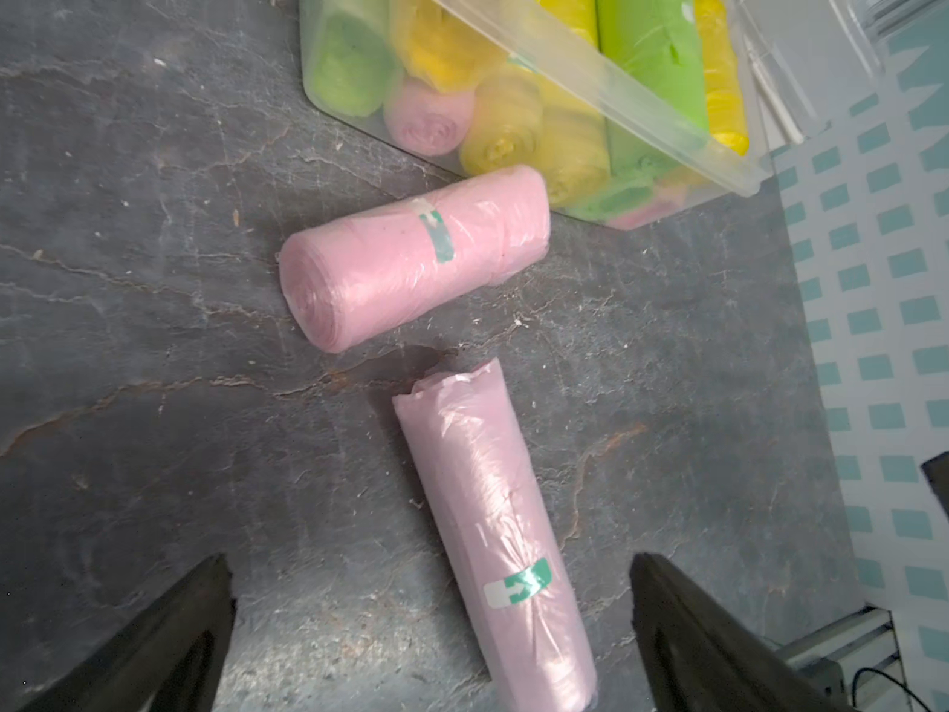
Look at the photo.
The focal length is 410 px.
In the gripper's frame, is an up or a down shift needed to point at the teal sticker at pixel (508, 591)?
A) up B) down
B
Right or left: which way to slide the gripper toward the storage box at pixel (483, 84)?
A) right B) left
A
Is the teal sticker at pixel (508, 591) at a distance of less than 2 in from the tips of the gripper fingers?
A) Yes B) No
B
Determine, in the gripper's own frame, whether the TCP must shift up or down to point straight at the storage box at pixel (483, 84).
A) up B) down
A
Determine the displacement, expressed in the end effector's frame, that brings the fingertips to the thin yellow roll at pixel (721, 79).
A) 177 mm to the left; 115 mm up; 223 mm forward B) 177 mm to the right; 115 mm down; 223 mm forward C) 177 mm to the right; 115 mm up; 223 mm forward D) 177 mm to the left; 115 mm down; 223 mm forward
C
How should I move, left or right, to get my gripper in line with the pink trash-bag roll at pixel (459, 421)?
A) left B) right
B
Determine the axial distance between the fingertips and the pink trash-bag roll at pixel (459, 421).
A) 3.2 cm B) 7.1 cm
B
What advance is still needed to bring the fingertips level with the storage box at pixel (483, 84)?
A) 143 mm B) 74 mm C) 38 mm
A
